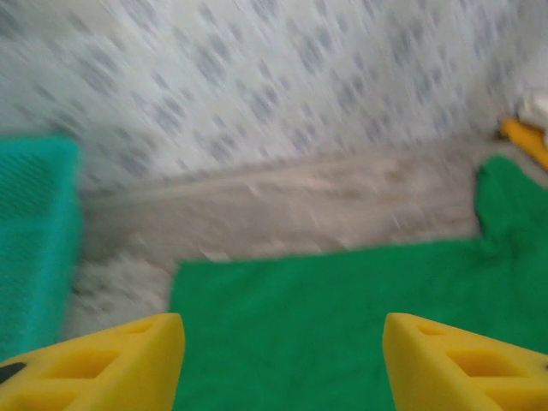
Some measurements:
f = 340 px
Pick the teal basket at [40, 217] as your reference: is the green cloth at [284, 333] to the left or to the right in the frame?
right
Is it true that advancing the gripper 0.4m would make its fingertips overshoot the green cloth at [284, 333]?
yes
If someone slid the green cloth at [284, 333] over to the teal basket at [40, 217], would it travel up or down in the frame?
up
